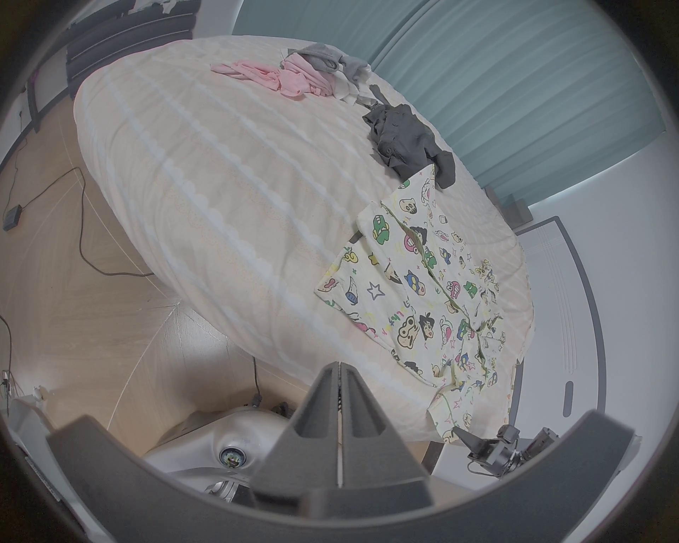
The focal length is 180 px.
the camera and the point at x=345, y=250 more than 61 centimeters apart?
No

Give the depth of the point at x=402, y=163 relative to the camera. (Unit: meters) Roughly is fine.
0.35 meters

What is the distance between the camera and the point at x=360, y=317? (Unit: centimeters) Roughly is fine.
24 centimeters

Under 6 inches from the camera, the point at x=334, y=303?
No

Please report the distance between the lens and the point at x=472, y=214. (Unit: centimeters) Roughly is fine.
67 centimeters

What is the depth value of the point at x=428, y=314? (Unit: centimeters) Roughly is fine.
31 centimeters

